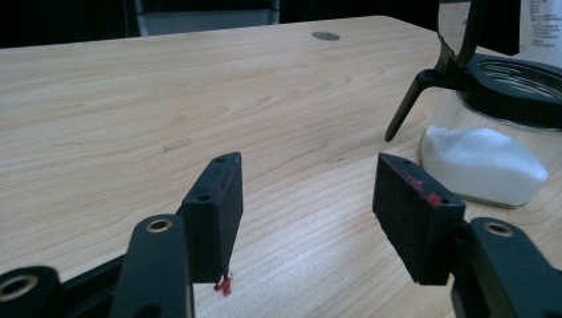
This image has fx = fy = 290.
closest between point (174, 227) and the jar @ (485, 151):
point (174, 227)
deeper of point (179, 196) and point (369, 80):
point (369, 80)
camera range to point (261, 118):
11 inches
point (51, 184) camera range:
7 inches
camera-to-point (496, 289) distance:
2 inches
point (200, 245) depth (from camera):
3 inches
the jar @ (485, 151) to point (179, 196) dist:
8 inches
